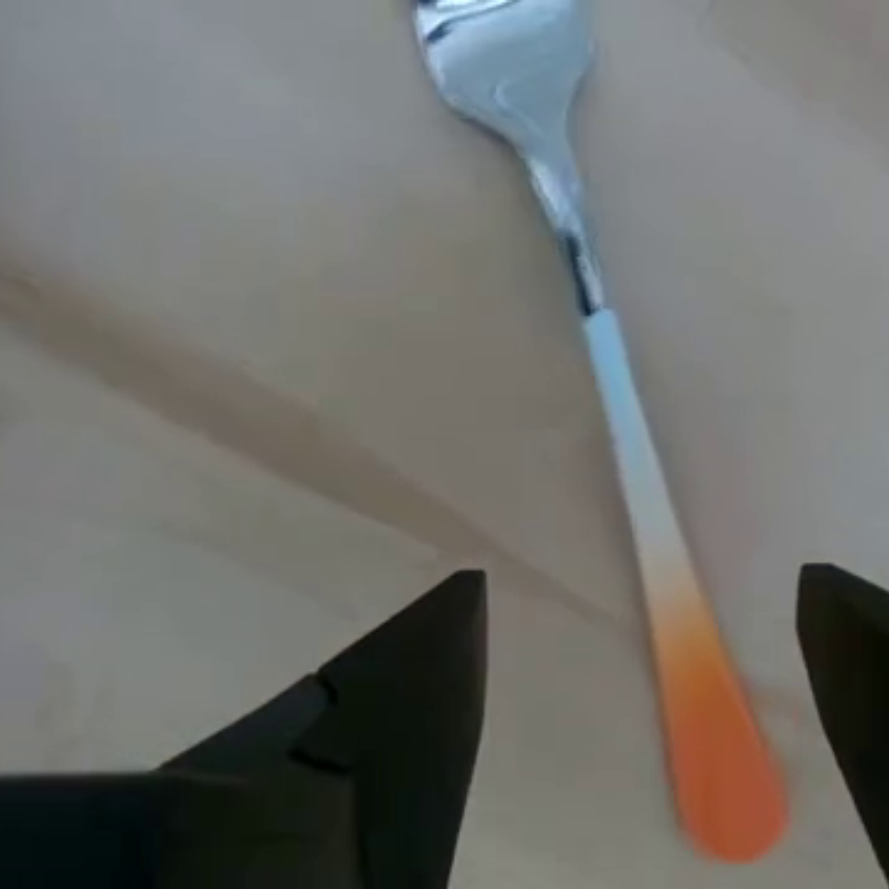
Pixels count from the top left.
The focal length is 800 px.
**my fingertips and the fork, less than 130 mm apart? Reply YES or NO.**
YES

